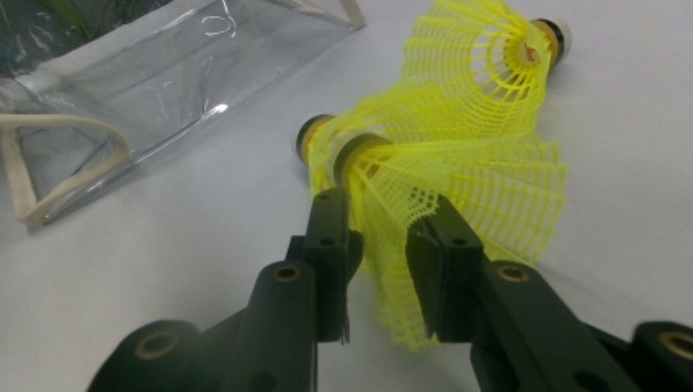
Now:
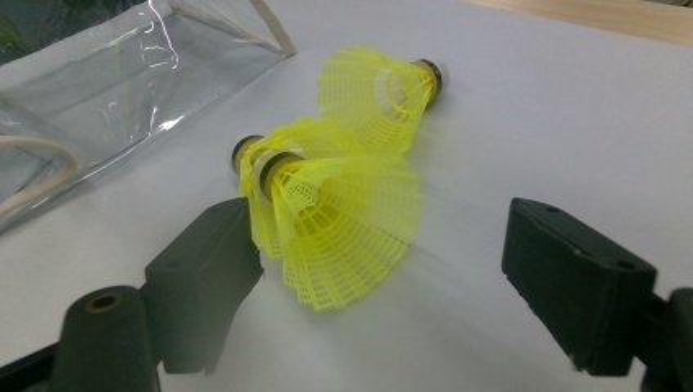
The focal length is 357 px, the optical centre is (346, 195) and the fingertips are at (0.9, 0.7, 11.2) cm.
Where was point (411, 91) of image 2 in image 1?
[519, 61]
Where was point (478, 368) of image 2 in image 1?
out of view
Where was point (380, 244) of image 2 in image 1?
[493, 258]
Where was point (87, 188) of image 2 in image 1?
[138, 174]
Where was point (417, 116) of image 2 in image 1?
[539, 90]
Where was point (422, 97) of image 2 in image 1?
[545, 64]
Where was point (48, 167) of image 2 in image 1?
[101, 150]
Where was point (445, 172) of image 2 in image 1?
[573, 164]
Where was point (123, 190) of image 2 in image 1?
[176, 176]
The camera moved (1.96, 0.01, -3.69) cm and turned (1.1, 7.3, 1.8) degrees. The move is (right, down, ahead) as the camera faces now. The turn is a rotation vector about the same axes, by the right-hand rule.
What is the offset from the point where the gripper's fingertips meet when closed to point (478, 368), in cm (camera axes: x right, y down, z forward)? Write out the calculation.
In image 1: out of view, so can't triangulate
Depth ≈ 12.9 cm
Right of the camera = (x - centre x) × depth / focal length = (478 - 346) × 12.9 / 357 = 4.8 cm
Down from the camera = (y - centre y) × depth / focal length = (368 - 195) × 12.9 / 357 = 6.3 cm
Offset = (right, down, depth) - fingertips = (4.8, 6.3, 12.9) - (0.9, 0.7, 11.2) = (3.9, 5.6, 1.7) cm
Would the fingertips close on that exact spot? no
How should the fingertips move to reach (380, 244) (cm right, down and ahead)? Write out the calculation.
In image 1: (493, 258)
Lens distortion: small
With the camera's turn undone = (493, 258) rotated by (-1.1, -7.3, -1.8) degrees = (444, 258)
Disparity in x = 444 - 380 = 64 px
Pixels from centre = 444 - 346 = 98 px
Depth = (focal length × move right - pixels from centre × move ahead) / disparity = (357 × 1.96 - 98 × (-3.69)) / 64 = (699.72 - (-361.62)) / 64 = 1061.34 / 64 = 16.6 cm
Right of the camera = (x - centre x) × depth / focal length = (380 - 346) × 16.6 / 357 = 1.6 cm
Down from the camera = (y - centre y) × depth / focal length = (244 - 195) × 16.6 / 357 = 2.3 cm
Offset = (right, down, depth) - fingertips = (1.6, 2.3, 16.6) - (0.9, 0.7, 11.2) = (0.7, 1.6, 5.4) cm
Would the fingertips close on that exact spot? no
